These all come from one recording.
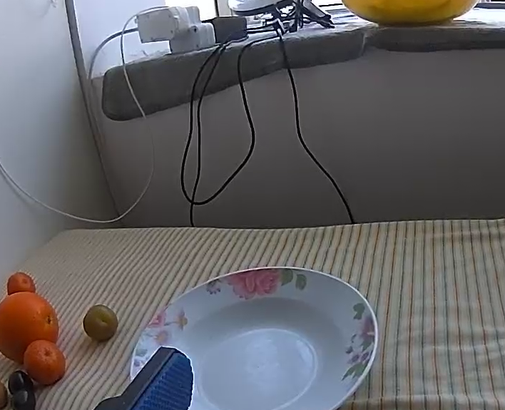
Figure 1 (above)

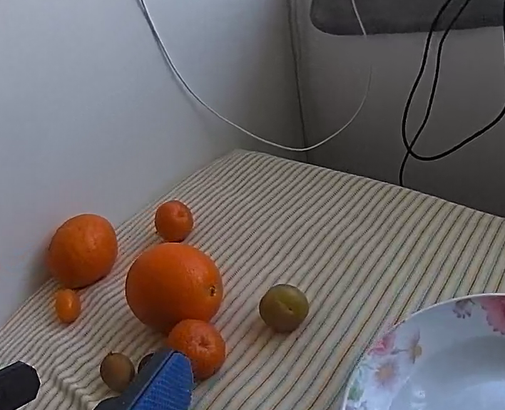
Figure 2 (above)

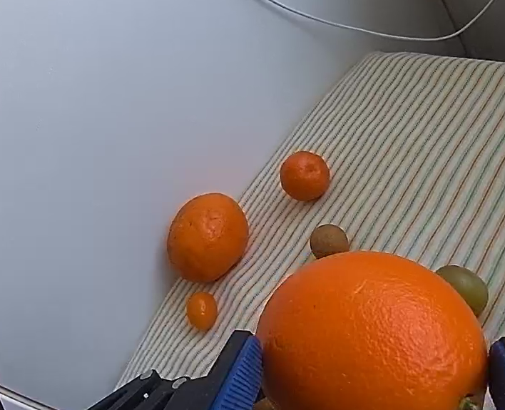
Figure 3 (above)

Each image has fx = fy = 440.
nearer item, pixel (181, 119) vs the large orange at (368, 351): the large orange at (368, 351)
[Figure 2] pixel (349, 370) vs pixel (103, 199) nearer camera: pixel (349, 370)
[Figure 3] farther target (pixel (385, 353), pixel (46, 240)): pixel (46, 240)
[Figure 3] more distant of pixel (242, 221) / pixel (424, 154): pixel (242, 221)
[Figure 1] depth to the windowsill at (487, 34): 45.1cm
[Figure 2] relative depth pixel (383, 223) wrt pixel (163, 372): 26.7cm
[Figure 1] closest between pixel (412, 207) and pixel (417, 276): pixel (417, 276)
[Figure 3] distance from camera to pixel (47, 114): 30.4cm
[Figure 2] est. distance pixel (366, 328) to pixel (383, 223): 11.4cm
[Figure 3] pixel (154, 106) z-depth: 34.5cm
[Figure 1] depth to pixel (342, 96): 54.0cm
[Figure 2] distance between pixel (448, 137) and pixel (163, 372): 45.7cm
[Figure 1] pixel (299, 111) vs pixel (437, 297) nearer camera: pixel (437, 297)
